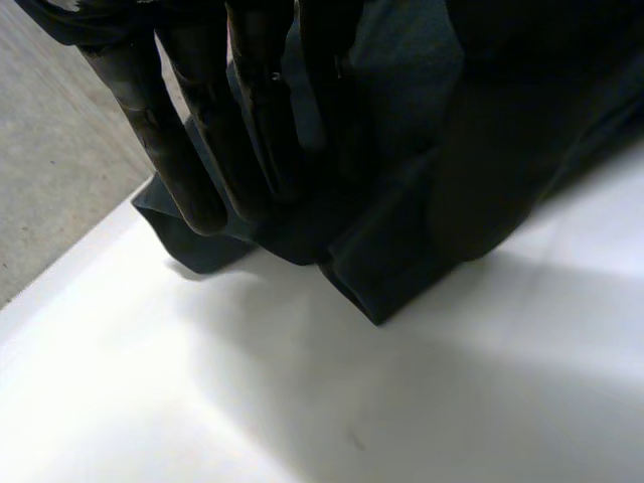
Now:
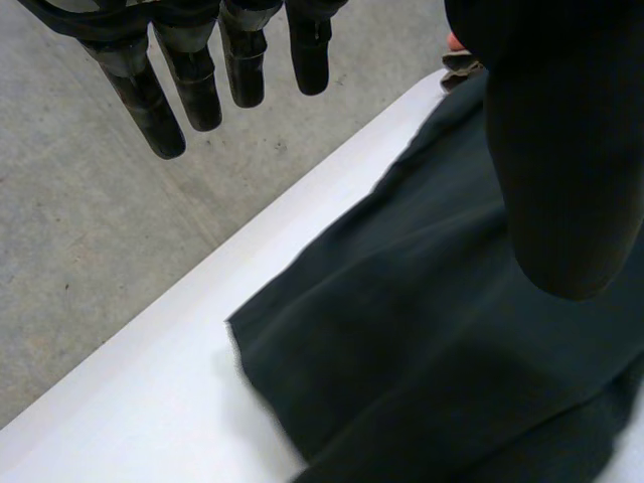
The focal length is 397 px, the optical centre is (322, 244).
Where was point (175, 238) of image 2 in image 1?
[93, 164]
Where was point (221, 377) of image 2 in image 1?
[159, 304]
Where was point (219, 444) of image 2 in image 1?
[158, 395]
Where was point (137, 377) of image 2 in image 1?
[44, 330]
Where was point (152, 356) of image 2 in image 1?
[66, 301]
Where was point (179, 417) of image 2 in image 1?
[97, 367]
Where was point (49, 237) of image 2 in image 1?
out of view
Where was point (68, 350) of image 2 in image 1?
out of view
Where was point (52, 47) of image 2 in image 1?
out of view
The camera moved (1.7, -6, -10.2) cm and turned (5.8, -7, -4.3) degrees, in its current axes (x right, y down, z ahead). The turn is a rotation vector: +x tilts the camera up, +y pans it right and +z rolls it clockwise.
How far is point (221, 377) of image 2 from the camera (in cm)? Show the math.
In image 1: (159, 304)
Lens distortion: small
Without the rotation = (159, 304) rotated by (-5.8, 7, 4.3) degrees = (205, 332)
Shift in y = 332 − 377 = -45 px
Pixels from centre = 332 − 244 = 88 px
Depth = (focal length × move down − pixels from centre × move ahead) / shift = (397 × (-6) − 88 × (-10.2)) / (-45) = (-2382 − (-897.6)) / (-45) = -1484.4 / (-45) = 33.0 cm
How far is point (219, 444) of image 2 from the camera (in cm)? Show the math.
In image 1: (158, 395)
Lens distortion: small
Without the rotation = (158, 395) rotated by (-5.8, 7, 4.3) degrees = (195, 424)
Shift in x = 195 − 219 = -24 px
Pixels from centre = 195 − 322 = -127 px
Depth = (focal length × move right − pixels from centre × move ahead) / shift = (397 × 1.7 − (-127) × (-10.2)) / (-24) = (674.9 − 1295.4) / (-24) = -620.5 / (-24) = 25.9 cm
